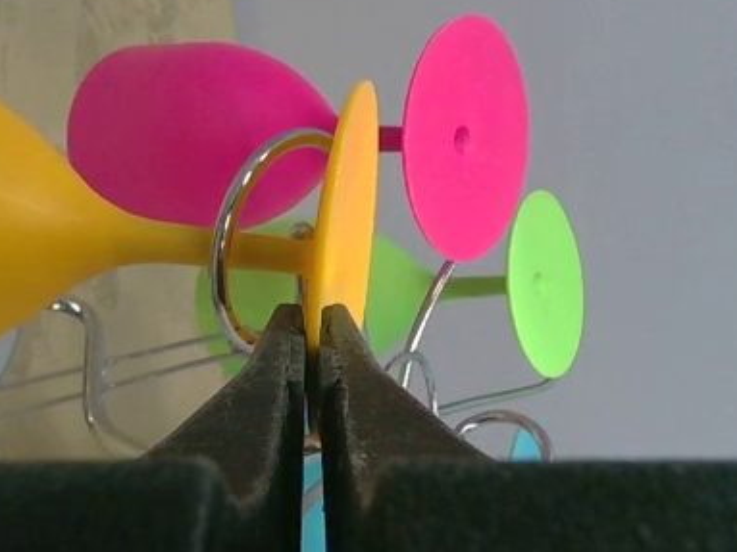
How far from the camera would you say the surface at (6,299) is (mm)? 153mm
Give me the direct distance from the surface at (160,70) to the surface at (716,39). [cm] 38.1cm
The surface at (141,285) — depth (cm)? 57.4cm
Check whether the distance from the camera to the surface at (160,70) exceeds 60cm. No
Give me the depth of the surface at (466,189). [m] 0.239m
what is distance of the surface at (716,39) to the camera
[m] 0.493m
